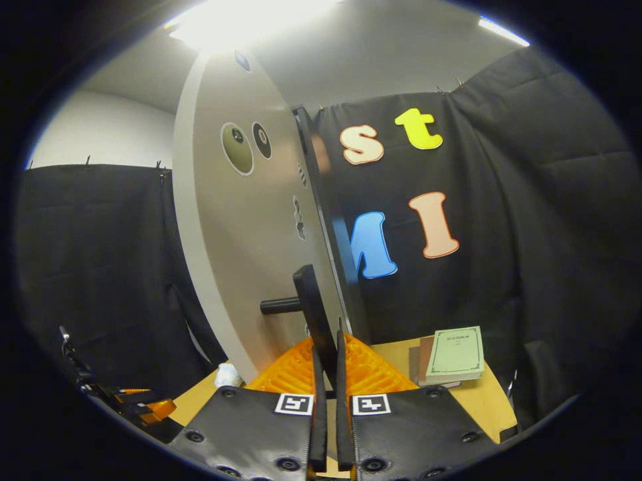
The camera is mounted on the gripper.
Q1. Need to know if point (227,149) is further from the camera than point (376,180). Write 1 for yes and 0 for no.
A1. 0

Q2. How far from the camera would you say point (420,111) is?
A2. 757 mm

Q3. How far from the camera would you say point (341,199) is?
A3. 810 mm

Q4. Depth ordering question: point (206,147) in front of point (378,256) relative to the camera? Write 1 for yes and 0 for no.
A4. 1

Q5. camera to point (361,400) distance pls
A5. 56 mm

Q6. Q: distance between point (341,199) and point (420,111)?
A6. 644 mm

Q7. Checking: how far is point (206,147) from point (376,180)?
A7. 775 mm

